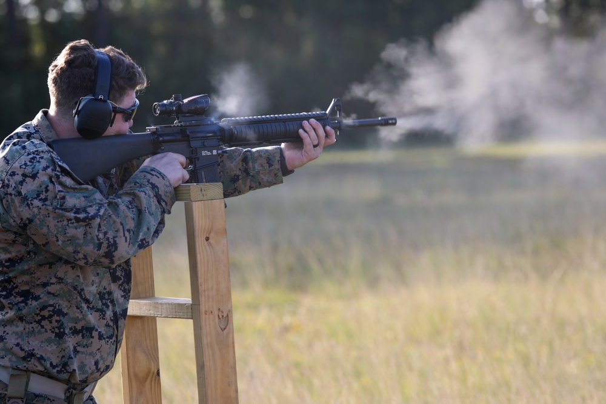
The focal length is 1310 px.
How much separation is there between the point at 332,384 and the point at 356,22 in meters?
47.6

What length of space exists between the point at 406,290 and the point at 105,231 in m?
9.37

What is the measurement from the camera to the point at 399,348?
33.6 feet

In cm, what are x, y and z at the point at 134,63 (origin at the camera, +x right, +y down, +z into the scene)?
(-64, -53, 500)

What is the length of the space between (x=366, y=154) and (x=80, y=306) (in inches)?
2011

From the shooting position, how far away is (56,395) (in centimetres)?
455

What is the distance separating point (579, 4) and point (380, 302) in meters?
35.2

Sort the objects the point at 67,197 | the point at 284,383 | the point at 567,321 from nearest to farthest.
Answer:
the point at 67,197 < the point at 284,383 < the point at 567,321

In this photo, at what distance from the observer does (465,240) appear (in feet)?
55.8

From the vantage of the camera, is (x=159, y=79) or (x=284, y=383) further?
(x=159, y=79)

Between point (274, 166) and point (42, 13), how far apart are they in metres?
44.5

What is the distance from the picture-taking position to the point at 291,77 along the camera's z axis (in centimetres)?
4612

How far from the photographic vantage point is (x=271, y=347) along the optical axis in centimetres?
1067

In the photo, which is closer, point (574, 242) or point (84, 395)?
point (84, 395)

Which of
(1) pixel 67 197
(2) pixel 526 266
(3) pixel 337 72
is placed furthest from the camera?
(3) pixel 337 72

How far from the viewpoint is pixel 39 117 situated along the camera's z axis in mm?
4766

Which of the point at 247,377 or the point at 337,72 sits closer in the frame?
the point at 247,377

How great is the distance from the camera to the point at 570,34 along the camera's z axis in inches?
1234

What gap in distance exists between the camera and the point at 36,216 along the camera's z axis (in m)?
4.16

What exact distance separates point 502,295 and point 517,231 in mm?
5602

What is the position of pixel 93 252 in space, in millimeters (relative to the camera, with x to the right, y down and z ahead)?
(-674, 164, 4215)

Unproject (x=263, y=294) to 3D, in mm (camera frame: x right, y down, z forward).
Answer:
(-429, 1018, 14383)

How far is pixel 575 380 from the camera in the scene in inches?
313
